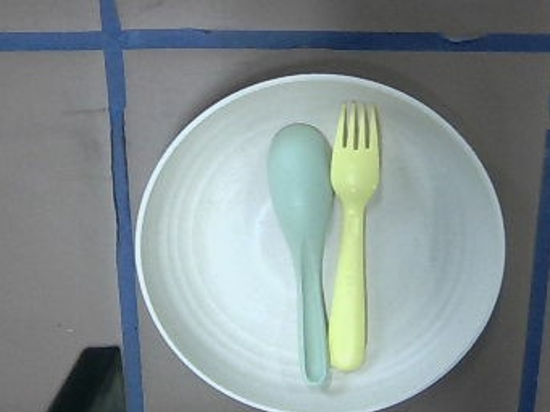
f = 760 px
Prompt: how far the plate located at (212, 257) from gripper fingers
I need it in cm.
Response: Approximately 27.3 cm

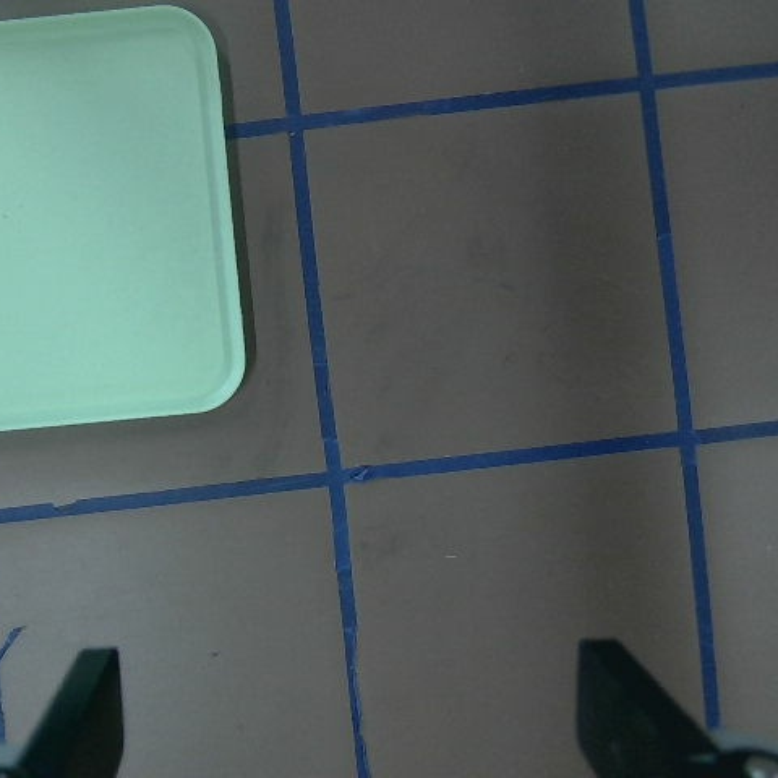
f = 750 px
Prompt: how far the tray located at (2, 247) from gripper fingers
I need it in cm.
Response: Approximately 42.6 cm

